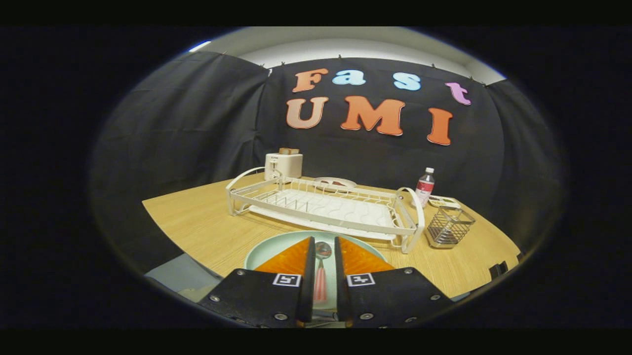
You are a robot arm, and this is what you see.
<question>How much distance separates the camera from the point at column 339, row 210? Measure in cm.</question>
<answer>47</answer>
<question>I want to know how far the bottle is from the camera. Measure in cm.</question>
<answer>48</answer>
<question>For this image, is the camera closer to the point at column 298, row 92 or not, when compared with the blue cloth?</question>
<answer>not found</answer>
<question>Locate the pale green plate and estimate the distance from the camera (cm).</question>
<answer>column 277, row 246, 24 centimetres</answer>
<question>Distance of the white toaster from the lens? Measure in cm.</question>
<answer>68</answer>
